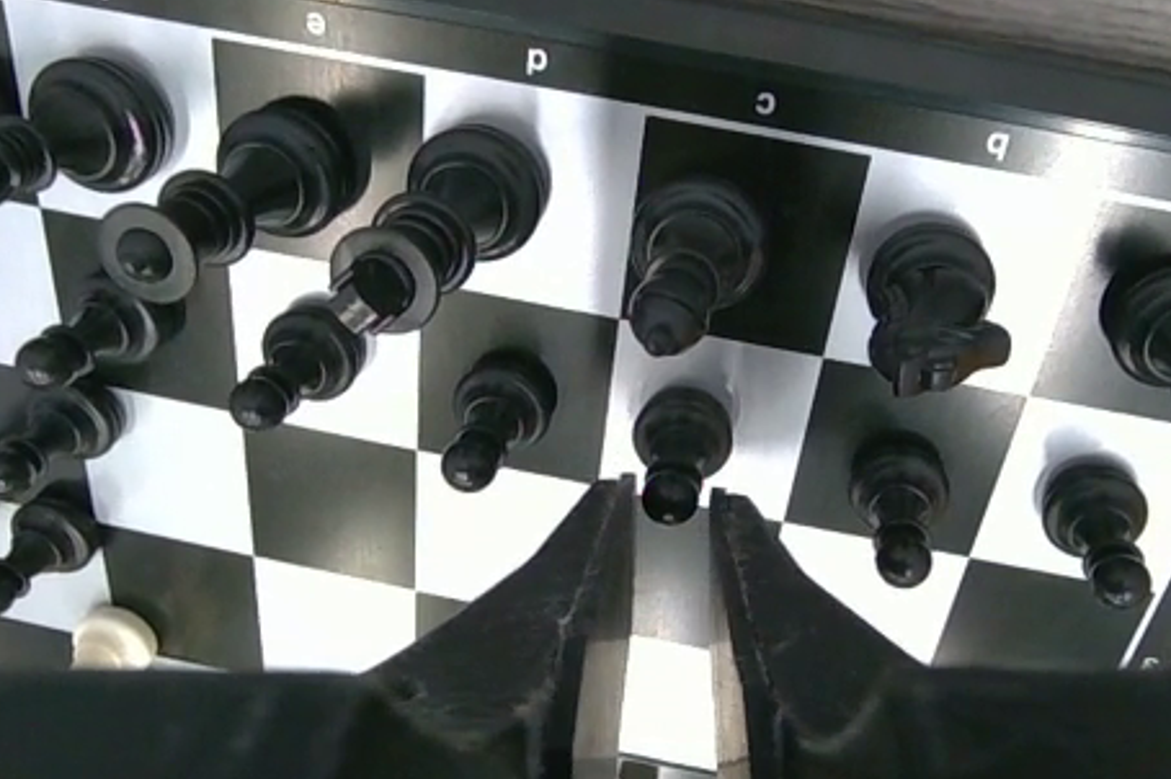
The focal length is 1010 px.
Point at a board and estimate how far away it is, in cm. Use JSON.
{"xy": [305, 545], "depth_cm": 18.6}
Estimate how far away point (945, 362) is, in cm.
11.9
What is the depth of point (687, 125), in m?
0.139
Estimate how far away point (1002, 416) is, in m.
0.154
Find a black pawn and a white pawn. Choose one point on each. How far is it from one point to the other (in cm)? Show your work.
Black pawn: pixel (901, 488), depth ≈ 15.6 cm
White pawn: pixel (109, 638), depth ≈ 19.6 cm
Offset in the image plane ≈ 15.0 cm
Depth offset = 19.6 − 15.6 = 4.0 cm
Straight-line distance = √(offset in the image plane² + depth offset²) = √(15.0² + 4.0²) = 15.5 cm
